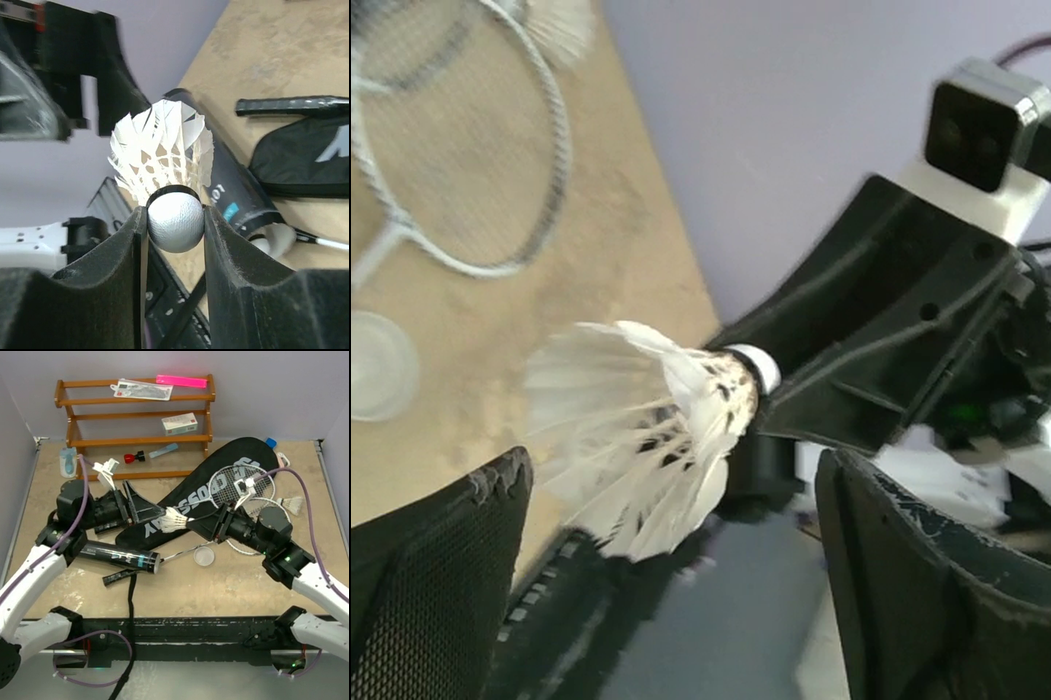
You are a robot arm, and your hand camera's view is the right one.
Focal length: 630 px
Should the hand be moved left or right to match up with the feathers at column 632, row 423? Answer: My answer: left.
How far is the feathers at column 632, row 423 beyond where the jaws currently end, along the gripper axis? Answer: It's 20 mm.
